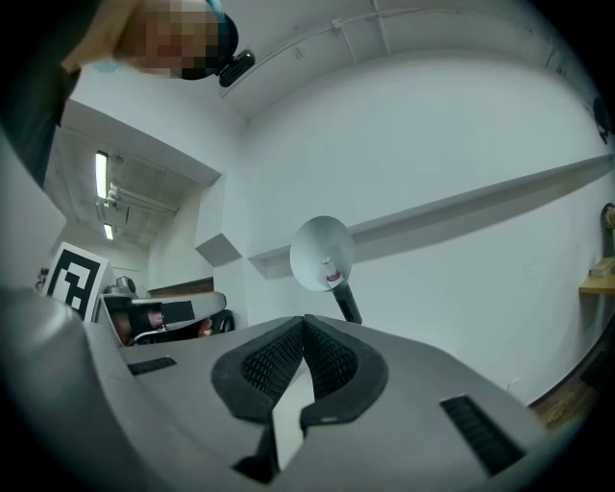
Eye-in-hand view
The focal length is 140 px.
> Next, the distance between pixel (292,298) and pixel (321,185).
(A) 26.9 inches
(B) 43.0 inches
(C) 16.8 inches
A
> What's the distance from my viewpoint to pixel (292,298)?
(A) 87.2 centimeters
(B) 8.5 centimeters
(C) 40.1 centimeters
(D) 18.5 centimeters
A
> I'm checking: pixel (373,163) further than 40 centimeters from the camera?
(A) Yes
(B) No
A
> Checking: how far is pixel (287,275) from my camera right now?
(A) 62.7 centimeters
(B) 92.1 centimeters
B
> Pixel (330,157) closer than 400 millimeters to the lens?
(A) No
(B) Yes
A
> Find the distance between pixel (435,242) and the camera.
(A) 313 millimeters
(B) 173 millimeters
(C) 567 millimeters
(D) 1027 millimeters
C
